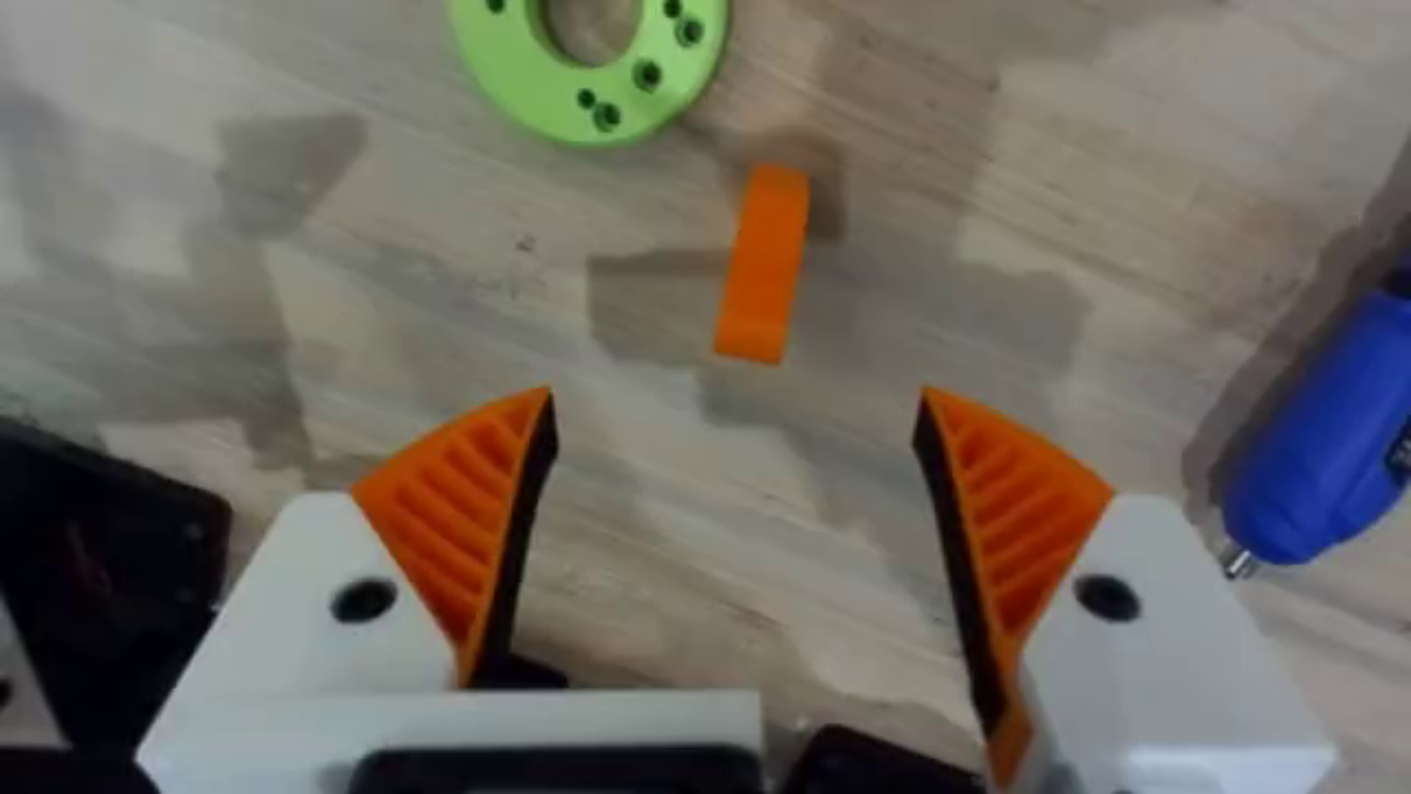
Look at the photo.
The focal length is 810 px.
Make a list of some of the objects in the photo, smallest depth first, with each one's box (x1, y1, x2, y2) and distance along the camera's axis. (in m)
1. orange rectangular block: [714, 165, 809, 364], 0.230 m
2. green plastic ring: [450, 0, 730, 146], 0.262 m
3. blue electric screwdriver: [1221, 262, 1411, 576], 0.273 m
4. black plastic part: [0, 419, 231, 752], 0.387 m

